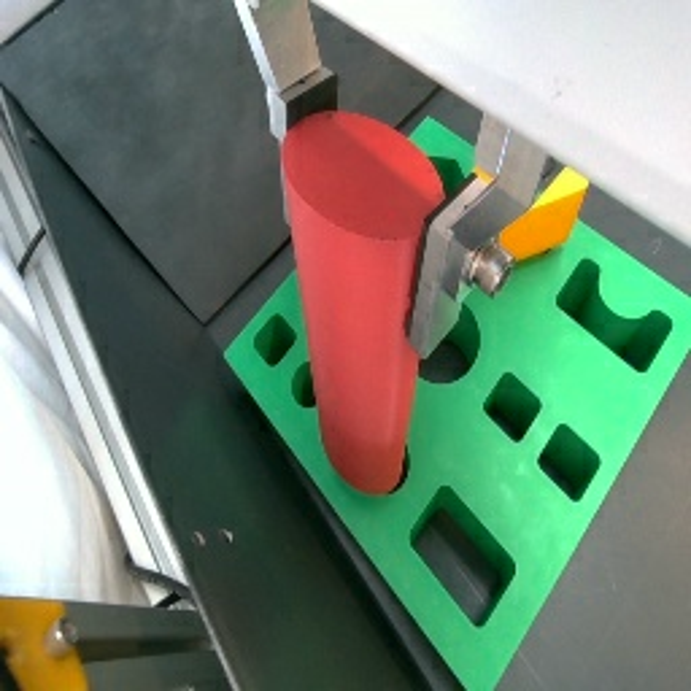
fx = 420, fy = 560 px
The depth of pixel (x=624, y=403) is 25.2 centimeters.
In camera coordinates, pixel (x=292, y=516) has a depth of 27.4 centimeters.
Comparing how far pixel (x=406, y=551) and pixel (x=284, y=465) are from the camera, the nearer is pixel (x=406, y=551).
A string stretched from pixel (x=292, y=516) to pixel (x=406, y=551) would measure 7.5 centimeters.
